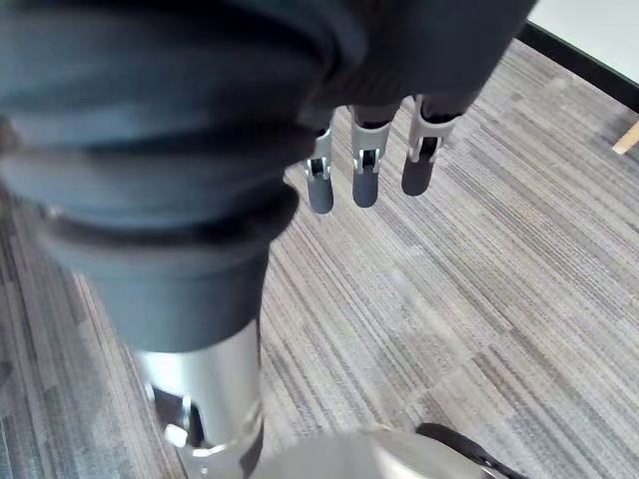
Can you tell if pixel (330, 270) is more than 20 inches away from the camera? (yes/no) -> Yes
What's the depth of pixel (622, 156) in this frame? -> Pixel (622, 156) sits 24.2 inches from the camera.
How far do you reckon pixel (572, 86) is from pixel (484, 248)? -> The vector from pixel (572, 86) to pixel (484, 248) has a length of 18.3 inches.
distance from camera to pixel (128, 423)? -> Pixel (128, 423) has a depth from the camera of 24.4 inches.
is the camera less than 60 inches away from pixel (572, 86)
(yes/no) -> Yes
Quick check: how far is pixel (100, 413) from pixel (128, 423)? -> The vector from pixel (100, 413) to pixel (128, 423) has a length of 2.7 inches.
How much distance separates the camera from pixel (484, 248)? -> The distance from the camera to pixel (484, 248) is 23.3 inches.
